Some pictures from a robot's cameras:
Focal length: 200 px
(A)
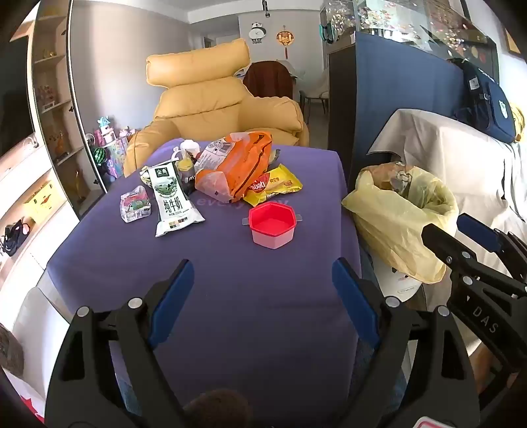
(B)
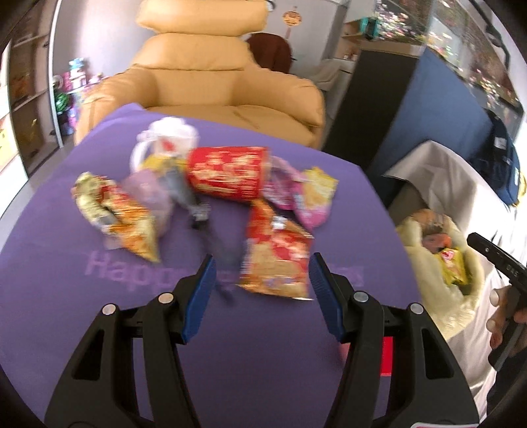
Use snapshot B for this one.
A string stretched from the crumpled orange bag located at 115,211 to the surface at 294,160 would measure 28.8 centimeters.
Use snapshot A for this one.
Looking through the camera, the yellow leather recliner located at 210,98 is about 99.7 centimeters away.
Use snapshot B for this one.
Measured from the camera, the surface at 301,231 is 21.0 centimeters away.
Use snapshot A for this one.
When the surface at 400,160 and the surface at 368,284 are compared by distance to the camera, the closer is the surface at 368,284.
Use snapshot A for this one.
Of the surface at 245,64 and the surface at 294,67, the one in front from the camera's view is the surface at 245,64.
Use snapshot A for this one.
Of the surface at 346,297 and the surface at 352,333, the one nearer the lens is the surface at 346,297.
